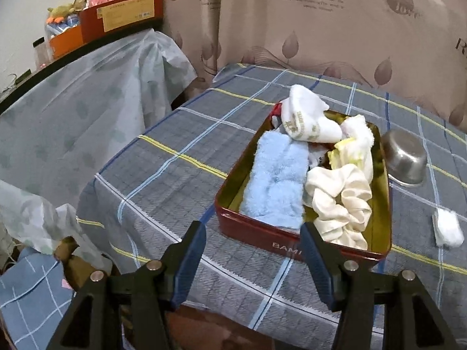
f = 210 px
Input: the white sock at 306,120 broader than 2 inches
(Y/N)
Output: Y
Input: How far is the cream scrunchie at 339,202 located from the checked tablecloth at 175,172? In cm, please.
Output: 21.7
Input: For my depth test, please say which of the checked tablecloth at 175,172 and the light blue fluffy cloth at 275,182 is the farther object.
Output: checked tablecloth
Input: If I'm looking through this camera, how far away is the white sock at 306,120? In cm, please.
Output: 21.0
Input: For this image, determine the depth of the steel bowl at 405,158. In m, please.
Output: 0.265
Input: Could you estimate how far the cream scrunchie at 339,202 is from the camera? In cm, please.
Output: 19.8
